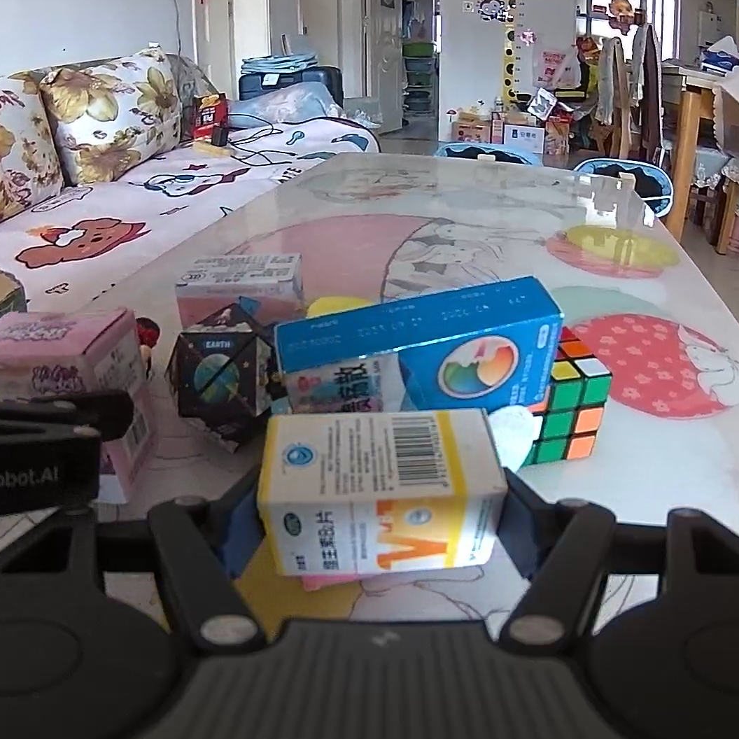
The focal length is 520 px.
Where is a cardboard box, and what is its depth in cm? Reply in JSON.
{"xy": [357, 494], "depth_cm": 11.0}
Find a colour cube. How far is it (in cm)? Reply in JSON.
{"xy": [571, 412], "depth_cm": 21.9}
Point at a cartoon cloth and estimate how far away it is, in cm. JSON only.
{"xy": [668, 371], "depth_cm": 30.1}
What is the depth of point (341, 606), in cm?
16.9
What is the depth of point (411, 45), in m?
4.345
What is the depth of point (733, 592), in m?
0.054
